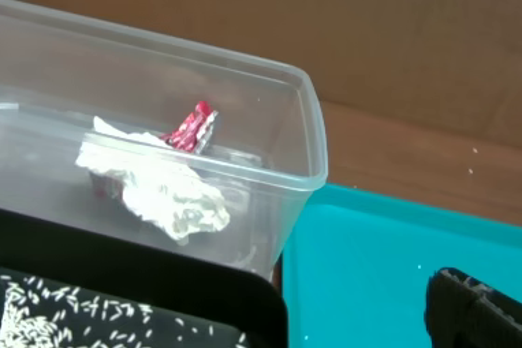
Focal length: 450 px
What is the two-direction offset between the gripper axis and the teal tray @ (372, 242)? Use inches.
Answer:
Right by 5.2 inches / down by 7.1 inches.
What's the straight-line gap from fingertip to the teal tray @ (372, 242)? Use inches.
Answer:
Around 12.6 inches.
